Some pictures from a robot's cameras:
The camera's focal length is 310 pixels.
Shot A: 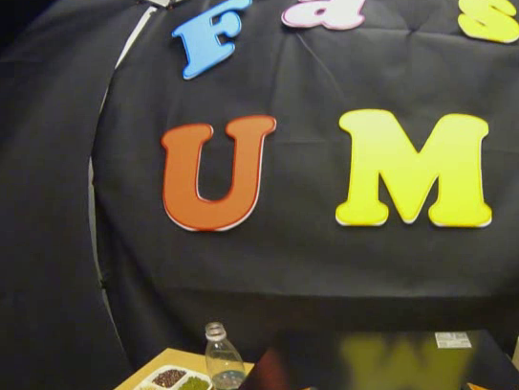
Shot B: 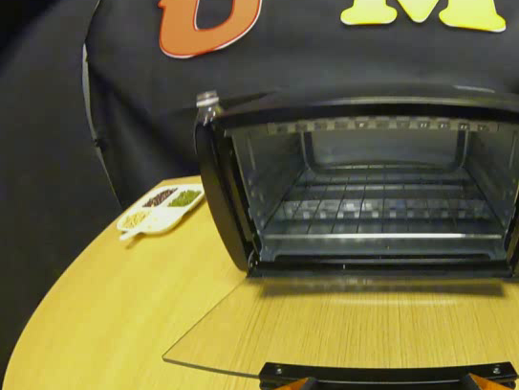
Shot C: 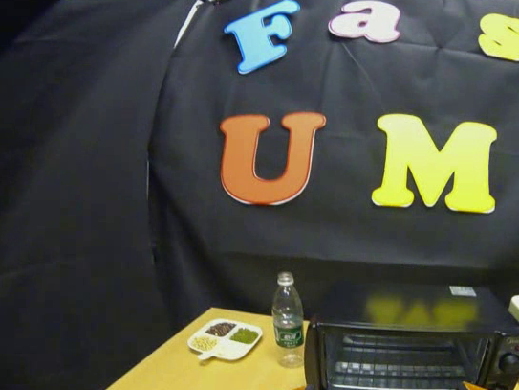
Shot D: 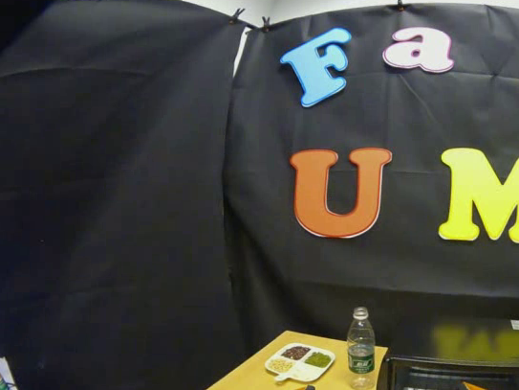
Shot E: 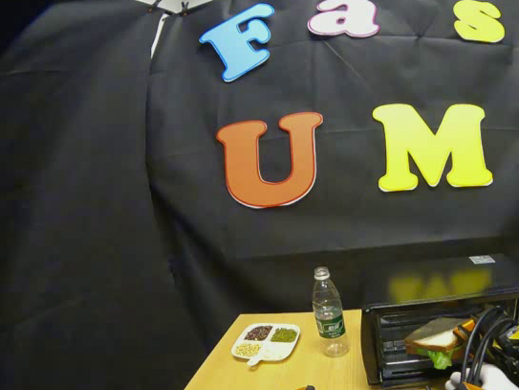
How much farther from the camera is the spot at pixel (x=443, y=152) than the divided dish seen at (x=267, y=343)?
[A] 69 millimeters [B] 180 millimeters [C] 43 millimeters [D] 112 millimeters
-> [D]
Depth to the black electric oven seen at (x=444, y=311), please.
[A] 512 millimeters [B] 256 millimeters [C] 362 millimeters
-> [C]
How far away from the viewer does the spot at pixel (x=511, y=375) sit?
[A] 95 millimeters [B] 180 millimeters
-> [B]
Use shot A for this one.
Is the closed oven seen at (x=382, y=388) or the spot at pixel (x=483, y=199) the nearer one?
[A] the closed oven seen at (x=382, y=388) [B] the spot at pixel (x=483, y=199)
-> [A]
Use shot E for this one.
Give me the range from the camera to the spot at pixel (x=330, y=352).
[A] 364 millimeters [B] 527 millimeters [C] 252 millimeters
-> [B]
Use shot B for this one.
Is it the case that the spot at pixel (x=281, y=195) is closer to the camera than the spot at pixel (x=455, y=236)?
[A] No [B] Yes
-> [A]
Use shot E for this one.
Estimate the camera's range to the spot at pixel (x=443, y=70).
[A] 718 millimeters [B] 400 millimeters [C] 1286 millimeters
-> [A]
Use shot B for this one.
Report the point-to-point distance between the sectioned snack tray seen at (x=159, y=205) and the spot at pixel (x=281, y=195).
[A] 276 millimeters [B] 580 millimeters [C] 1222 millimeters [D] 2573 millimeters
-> [A]
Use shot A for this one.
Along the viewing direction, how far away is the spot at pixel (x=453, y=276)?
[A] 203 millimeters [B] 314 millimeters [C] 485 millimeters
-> [C]
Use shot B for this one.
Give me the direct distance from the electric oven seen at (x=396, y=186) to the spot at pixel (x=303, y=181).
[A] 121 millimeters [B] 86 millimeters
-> [A]
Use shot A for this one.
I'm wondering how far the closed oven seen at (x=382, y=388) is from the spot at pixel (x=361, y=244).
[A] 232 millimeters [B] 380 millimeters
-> [B]
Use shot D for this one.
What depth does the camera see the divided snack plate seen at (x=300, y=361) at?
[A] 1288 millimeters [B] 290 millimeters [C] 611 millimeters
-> [C]
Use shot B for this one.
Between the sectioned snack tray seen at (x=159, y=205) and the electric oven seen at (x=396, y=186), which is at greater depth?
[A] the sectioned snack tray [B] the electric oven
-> [A]
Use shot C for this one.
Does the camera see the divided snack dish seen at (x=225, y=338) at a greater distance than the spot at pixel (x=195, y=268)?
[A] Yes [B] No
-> [B]
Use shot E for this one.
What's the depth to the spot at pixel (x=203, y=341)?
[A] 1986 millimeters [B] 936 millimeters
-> [B]
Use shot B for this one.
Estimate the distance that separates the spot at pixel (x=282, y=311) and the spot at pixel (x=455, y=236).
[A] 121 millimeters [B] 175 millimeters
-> [B]
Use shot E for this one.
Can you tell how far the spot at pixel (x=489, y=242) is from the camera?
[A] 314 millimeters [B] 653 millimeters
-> [B]
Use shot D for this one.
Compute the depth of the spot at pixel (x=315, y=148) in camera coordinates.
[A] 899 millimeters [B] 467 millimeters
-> [A]
